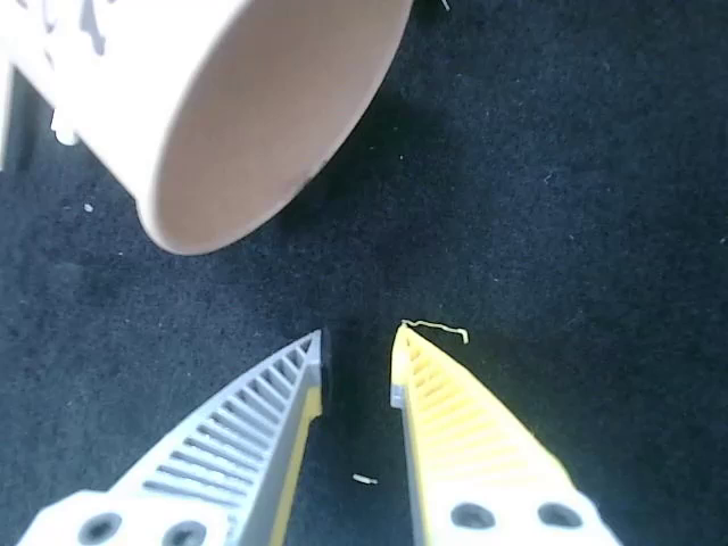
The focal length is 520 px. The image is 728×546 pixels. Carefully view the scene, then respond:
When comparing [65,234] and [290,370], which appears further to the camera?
[65,234]

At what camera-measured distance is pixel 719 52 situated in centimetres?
13.9

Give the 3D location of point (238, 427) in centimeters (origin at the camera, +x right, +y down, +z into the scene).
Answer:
(-2.0, 2.8, 9.1)

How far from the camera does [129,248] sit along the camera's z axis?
14.5 centimetres

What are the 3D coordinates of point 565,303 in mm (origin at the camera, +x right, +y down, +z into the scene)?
(56, 10, 135)

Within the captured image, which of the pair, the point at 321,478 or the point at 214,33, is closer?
the point at 214,33

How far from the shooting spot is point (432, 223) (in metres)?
0.140

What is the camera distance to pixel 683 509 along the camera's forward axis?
0.128m

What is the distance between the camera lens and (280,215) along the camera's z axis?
5.65 inches

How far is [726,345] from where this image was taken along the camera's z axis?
5.15 inches

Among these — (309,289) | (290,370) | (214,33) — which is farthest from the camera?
(309,289)

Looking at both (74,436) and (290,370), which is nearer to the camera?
(290,370)

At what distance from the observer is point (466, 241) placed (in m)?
0.139

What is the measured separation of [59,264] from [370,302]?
8.8cm

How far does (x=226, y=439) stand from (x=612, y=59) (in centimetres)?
13.6

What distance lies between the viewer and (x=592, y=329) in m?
0.134

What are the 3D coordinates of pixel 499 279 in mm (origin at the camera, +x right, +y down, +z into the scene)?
(39, 3, 137)

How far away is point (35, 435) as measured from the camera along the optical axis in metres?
0.143

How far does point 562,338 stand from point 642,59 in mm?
79

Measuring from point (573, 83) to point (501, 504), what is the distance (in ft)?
0.376

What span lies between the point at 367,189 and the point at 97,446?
0.102 metres

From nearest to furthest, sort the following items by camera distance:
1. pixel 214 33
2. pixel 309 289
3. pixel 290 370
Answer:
pixel 214 33 → pixel 290 370 → pixel 309 289
